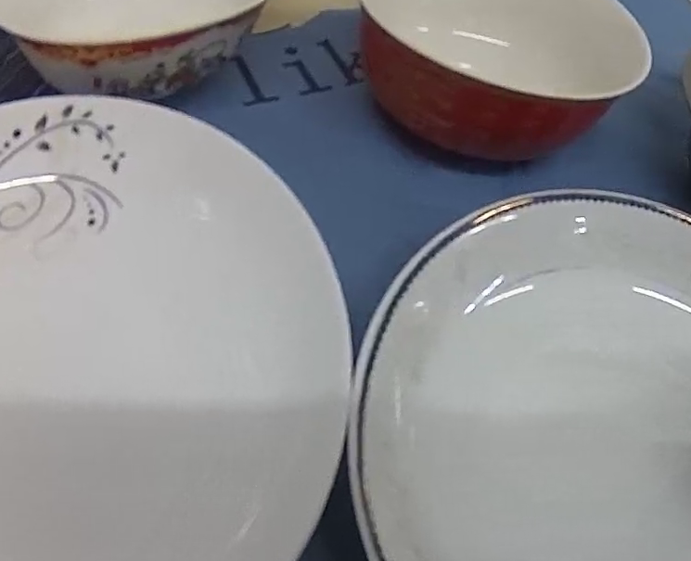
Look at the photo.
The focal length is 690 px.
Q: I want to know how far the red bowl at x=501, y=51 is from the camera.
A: 0.275 m
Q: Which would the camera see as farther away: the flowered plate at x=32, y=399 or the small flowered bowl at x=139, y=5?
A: the small flowered bowl
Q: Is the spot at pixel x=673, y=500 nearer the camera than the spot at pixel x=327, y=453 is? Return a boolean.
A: false
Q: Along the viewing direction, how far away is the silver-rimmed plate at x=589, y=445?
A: 0.184 m
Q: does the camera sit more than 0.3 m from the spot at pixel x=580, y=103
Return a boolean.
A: false
